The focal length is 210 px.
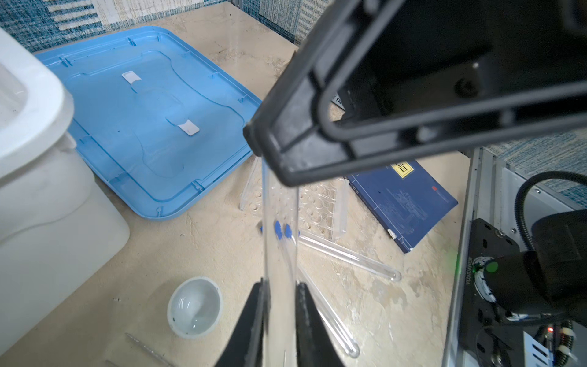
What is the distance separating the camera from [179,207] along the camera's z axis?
253 millimetres

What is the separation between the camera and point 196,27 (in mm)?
467

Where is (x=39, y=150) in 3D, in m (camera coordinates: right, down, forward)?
(-0.106, -0.011, 0.089)

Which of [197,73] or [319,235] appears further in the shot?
[197,73]

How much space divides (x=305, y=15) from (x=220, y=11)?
21.8 cm

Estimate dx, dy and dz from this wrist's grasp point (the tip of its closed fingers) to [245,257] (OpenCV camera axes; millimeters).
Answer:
(-42, 38, 148)

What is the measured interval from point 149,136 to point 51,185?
195 mm

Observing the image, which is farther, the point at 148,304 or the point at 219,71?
the point at 219,71

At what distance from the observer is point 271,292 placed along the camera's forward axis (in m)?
0.094

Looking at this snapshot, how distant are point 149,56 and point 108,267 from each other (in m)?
0.341

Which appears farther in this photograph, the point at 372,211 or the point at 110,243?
the point at 372,211

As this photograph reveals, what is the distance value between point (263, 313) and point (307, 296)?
0.061 feet

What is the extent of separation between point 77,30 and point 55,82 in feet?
1.487

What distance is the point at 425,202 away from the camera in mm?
325

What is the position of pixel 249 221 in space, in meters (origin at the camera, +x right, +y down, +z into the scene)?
(-0.041, 0.054, 0.265)

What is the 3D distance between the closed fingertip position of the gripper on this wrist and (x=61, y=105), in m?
0.133

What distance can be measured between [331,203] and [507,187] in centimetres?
39.5

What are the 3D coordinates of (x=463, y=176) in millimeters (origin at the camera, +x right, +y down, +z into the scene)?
(354, -1, 400)

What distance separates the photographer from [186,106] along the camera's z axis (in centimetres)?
33.3

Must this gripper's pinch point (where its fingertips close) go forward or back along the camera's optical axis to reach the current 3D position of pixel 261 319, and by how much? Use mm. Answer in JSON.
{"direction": "back", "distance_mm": 21}

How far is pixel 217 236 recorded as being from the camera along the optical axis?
0.248m

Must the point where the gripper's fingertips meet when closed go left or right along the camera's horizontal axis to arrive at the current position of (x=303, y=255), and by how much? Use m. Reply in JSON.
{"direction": "right", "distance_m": 0.027}

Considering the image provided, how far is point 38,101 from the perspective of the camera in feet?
0.308

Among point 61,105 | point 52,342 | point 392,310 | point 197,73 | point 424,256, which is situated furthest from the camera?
point 197,73

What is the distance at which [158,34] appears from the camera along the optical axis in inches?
16.16

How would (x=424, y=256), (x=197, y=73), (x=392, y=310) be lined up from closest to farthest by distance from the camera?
(x=392, y=310) < (x=424, y=256) < (x=197, y=73)

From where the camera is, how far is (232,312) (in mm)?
213
